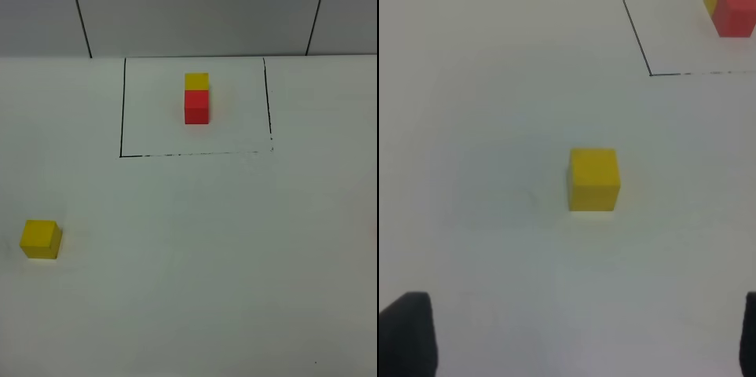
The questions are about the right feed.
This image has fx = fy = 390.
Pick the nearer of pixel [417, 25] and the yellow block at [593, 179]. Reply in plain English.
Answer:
The nearer one is the yellow block at [593, 179].
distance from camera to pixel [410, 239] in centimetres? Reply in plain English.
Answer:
Roughly 35.9 centimeters from the viewpoint.
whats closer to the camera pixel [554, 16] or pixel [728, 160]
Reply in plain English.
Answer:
Pixel [728, 160] is closest.
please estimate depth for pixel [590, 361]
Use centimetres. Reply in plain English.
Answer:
That's 30.8 centimeters.
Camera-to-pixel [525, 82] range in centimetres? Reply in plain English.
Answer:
It's about 46.6 centimeters away.
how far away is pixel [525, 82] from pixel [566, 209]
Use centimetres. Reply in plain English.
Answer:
My estimate is 18.0 centimeters.
